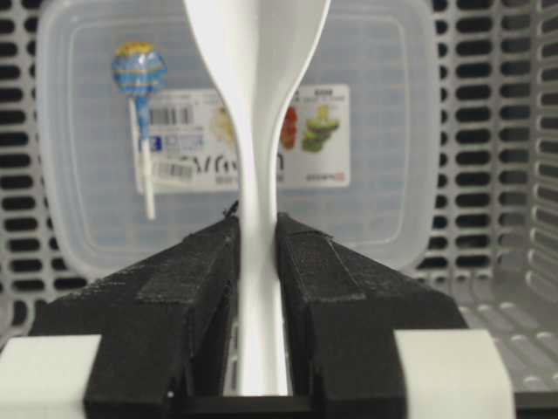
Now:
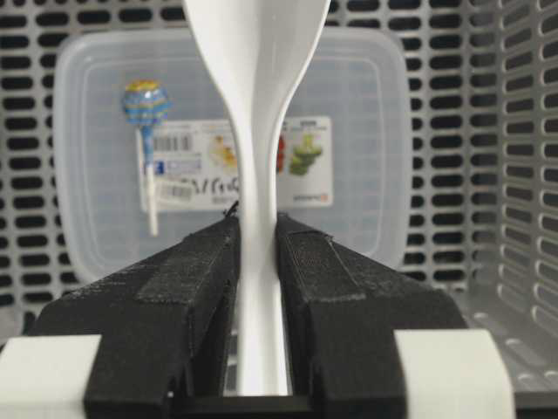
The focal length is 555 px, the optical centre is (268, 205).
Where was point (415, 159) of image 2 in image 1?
[442, 133]
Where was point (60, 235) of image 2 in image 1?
[49, 218]
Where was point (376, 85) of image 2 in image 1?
[400, 49]
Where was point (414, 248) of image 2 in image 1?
[436, 232]
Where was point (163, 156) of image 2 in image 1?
[160, 131]
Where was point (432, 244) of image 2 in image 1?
[455, 228]
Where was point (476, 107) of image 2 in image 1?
[507, 77]
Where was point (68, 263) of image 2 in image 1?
[57, 248]
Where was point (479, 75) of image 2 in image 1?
[512, 40]
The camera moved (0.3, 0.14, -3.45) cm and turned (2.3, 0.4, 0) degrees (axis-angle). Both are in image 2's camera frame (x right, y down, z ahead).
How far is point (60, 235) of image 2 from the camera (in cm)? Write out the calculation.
Match in image 1: (49, 218)
Lens distortion: small
With the camera's turn undone = (49, 218) rotated by (-2.3, -0.4, 0) degrees = (44, 240)
Disparity in x = 44 − 60 = -16 px
Pixels from centre = 44 − 268 = -224 px
Depth = (focal length × move right − pixels from centre × move ahead) / disparity = (555 × 0.3 − (-224) × (-3.45)) / (-16) = (166.5 − 772.8) / (-16) = -606.3 / (-16) = 37.9 cm
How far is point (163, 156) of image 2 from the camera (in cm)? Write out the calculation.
Match in image 1: (160, 131)
Lens distortion: small
With the camera's turn undone = (160, 131) rotated by (-2.3, -0.4, 0) degrees = (156, 153)
Disparity in x = 156 − 163 = -7 px, too small to triangulate
Depth ≈ 32.8 cm
